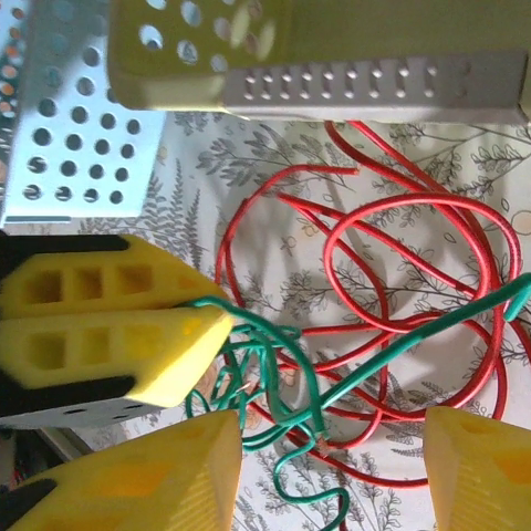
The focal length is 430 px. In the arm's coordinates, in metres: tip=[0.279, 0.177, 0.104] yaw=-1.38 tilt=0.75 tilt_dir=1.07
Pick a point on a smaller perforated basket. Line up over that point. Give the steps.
Smaller perforated basket: pixel (76, 152)
Going straight down, the gripper lands at: (467, 356)
Error right in the picture ≈ -0.189 m
Error up in the picture ≈ 0.100 m
Picture right, in the arm's axes = (cos(yaw), sin(yaw)) = (cos(-1.38), sin(-1.38)) = (0.190, -0.982)
Picture up, in the arm's axes = (-sin(yaw), cos(yaw)) = (0.982, 0.190)
Move = error right × picture right + error up × picture up = -0.189 × (0.190, -0.982) + 0.100 × (0.982, 0.190) = (0.062, 0.205) m
Goal = tip + move = (0.279, 0.177) + (0.062, 0.205) = (0.341, 0.382) m
Length of the move = √(0.062² + 0.205²) = 0.214 m
Already lined up (within 0.02 m)? 0.214 ≥ 0.02, so no
